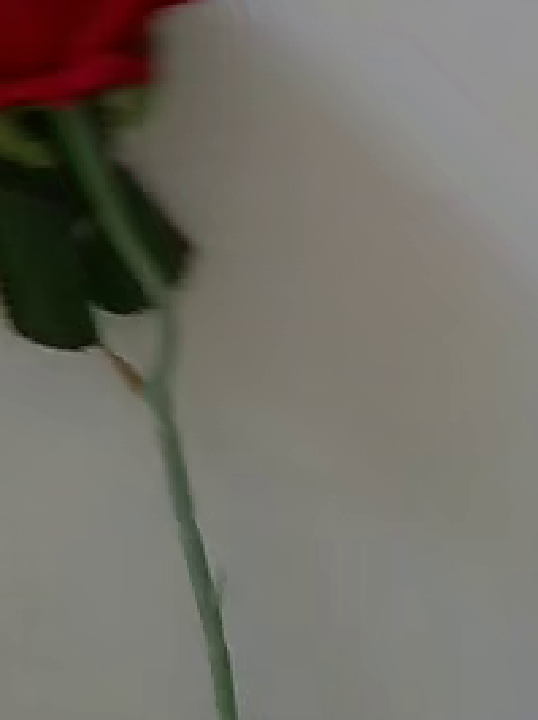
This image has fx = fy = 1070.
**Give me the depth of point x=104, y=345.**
approximately 11.2 in

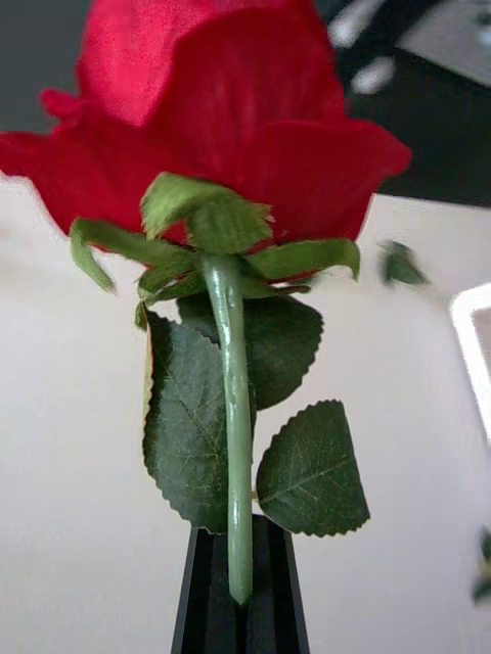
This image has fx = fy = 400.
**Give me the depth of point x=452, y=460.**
approximately 21.9 in

